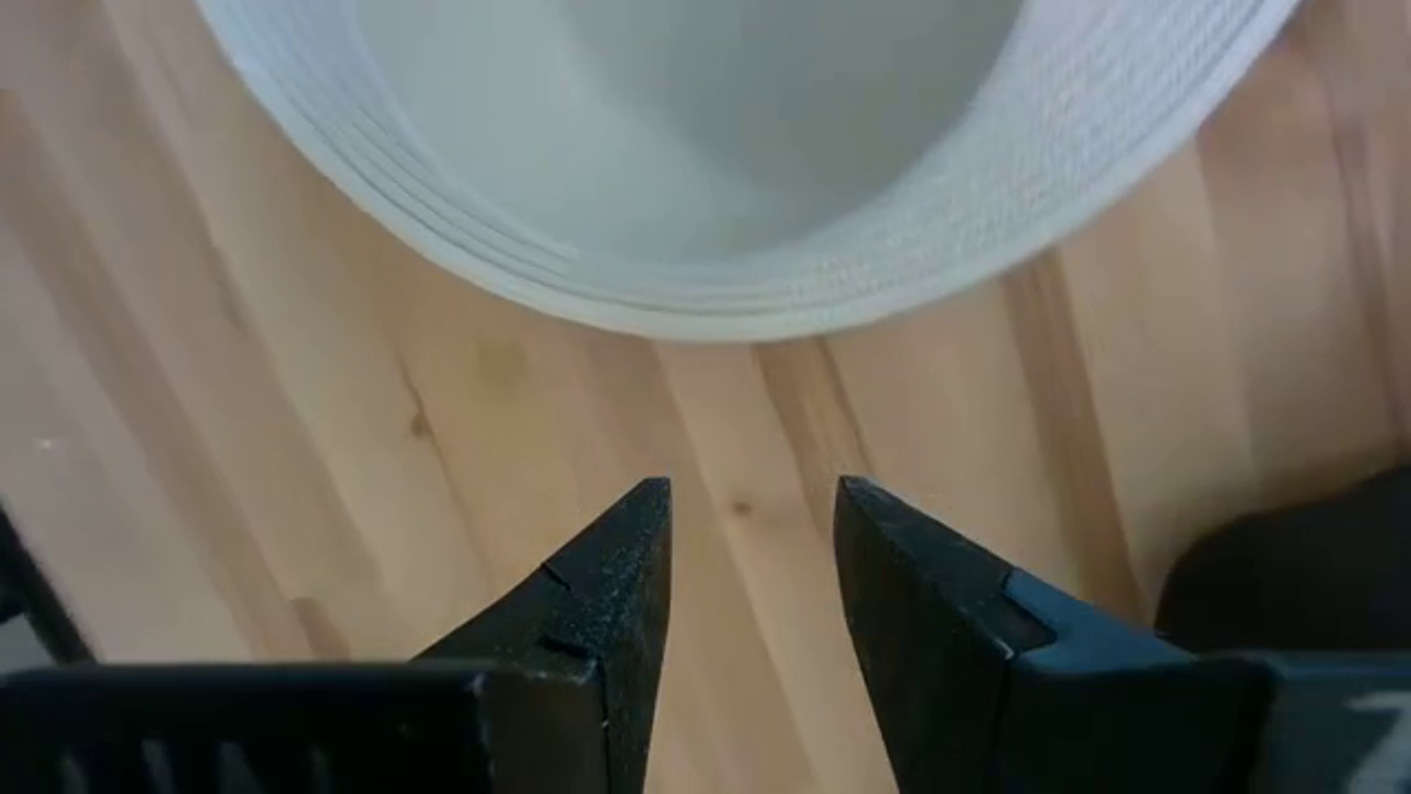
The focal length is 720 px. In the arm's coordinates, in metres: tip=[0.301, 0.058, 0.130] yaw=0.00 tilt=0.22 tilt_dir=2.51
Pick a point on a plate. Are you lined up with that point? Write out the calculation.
Plate: at (1103, 201)
Spot straight below the gripper: (811, 363)
Error right in the picture: about 0.085 m
Error up in the picture: about 0.052 m
Picture right, in the arm's axes = (cos(yaw), sin(yaw)) = (cos(0.00), sin(0.00)) = (1.000, 0.000)
Picture up, in the arm's axes = (-sin(yaw), cos(yaw)) = (0.000, 1.000)
Move = error right * picture right + error up * picture up = 0.085 * (1.000, 0.000) + 0.052 * (0.000, 1.000) = (0.085, 0.052) m
Goal = tip + move = (0.301, 0.058) + (0.085, 0.052) = (0.386, 0.110) m
Distance to move = sqrt(0.085^2 + 0.052^2) = 0.100 m
Lined up (within 0.02 m)? 0.100 >= 0.02, so no
